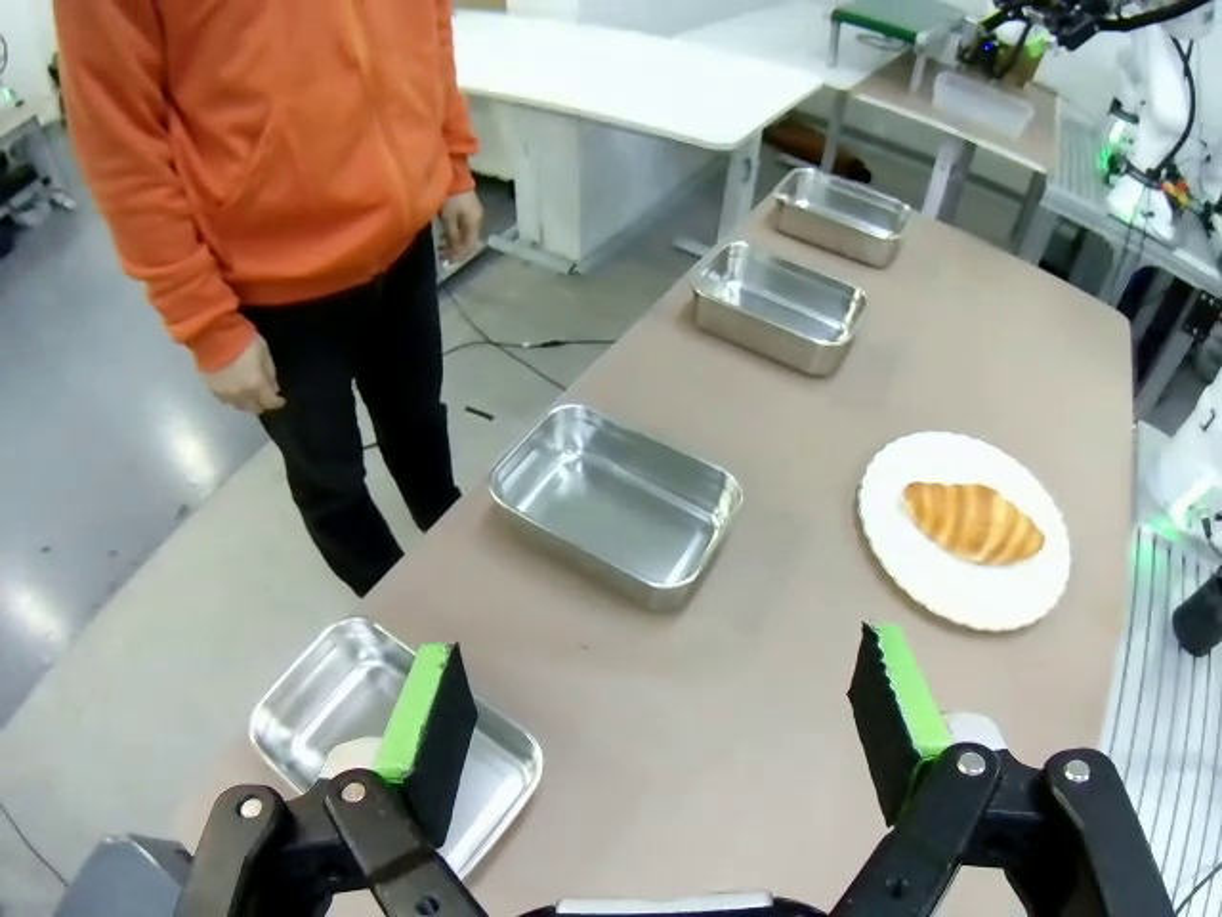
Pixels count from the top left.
When it comes to actual width, the wider of the container @ (753, 281) and the croissant @ (969, 520) is the container.
Left/right direction to push the tray @ (634, 511) to the croissant @ (969, 520): right.
Taking the container @ (753, 281) as reference, the croissant @ (969, 520) appears on the right side in the photo.
Given the location of the tray @ (634, 511), the move that brings the plate @ (978, 597) there in camera terms is 11.7 in left, 2.9 in up and 2.1 in forward.
In image terms, the vertical direction the container @ (753, 281) must move to reach the tray @ (634, 511) is down.
The depth of the container @ (753, 281) relative to the plate @ (978, 597), from the camera's perspective: farther.
